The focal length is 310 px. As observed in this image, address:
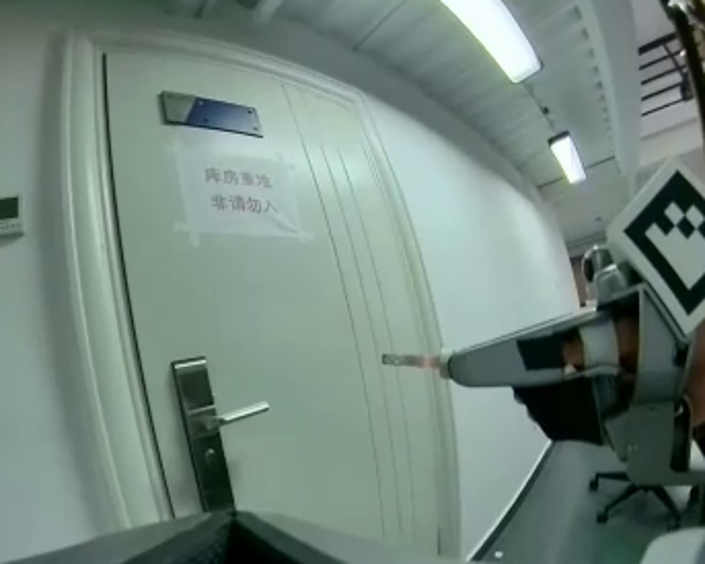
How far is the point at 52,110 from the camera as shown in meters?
0.464

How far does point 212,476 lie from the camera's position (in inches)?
17.92

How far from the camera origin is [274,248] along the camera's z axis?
74.3cm

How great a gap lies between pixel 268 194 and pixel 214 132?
0.688 ft

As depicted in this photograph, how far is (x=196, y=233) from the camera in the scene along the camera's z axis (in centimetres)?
60.8

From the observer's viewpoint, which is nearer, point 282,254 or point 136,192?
point 136,192

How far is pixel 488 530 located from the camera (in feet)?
3.900

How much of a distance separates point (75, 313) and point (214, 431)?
0.336 metres

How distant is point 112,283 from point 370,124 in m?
1.127

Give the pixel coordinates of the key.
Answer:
[412,363]

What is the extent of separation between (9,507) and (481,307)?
1.733 metres

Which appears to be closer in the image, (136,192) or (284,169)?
(136,192)

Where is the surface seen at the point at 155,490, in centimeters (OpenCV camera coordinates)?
(-32.5, 35.9, 38.0)

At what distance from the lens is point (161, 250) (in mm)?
542

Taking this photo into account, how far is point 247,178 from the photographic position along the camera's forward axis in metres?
0.757

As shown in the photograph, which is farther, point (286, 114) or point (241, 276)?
point (286, 114)

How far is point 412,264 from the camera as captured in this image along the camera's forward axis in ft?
3.711

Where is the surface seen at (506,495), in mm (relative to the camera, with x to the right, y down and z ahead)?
(857, 978, 1374)
